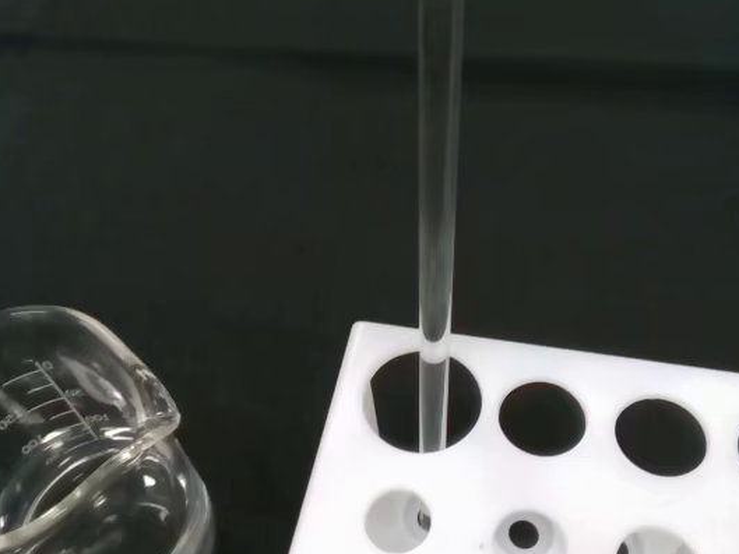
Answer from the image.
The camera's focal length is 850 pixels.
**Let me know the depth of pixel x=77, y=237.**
Estimated at 38.0 centimetres.

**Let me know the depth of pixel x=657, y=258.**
Estimated at 34.6 centimetres.

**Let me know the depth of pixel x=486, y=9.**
Estimated at 44.9 centimetres.

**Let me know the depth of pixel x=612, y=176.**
Estimated at 37.4 centimetres.

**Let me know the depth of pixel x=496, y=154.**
Estimated at 38.8 centimetres.

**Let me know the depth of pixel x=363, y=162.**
Estimated at 39.2 centimetres.

